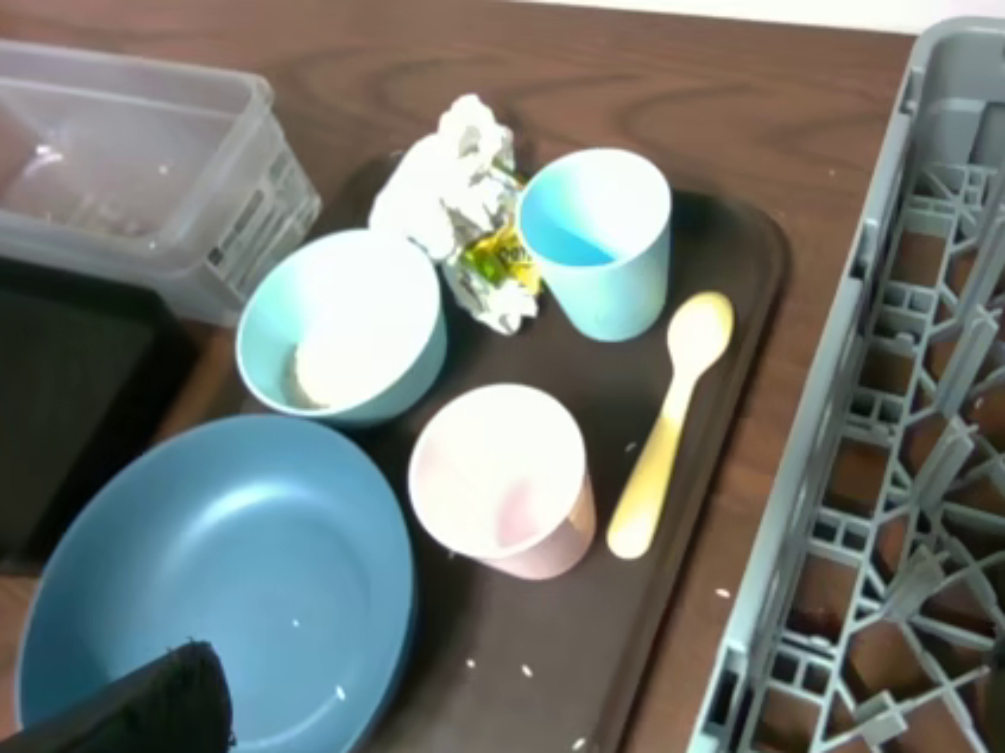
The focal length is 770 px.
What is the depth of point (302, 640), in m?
0.397
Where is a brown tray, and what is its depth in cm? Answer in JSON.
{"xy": [485, 725], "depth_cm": 36.2}
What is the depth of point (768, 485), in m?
0.387
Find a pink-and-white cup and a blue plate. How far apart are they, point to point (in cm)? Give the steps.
Pink-and-white cup: pixel (500, 495), depth ≈ 39.4 cm
Blue plate: pixel (231, 549), depth ≈ 42.7 cm
Offset across the image ≈ 15.7 cm
Depth offset = 42.7 - 39.4 = 3.3 cm
Total distance = √(offset across the image² + depth offset²) = √(15.7² + 3.3²) = 16.0 cm
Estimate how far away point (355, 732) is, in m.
0.325
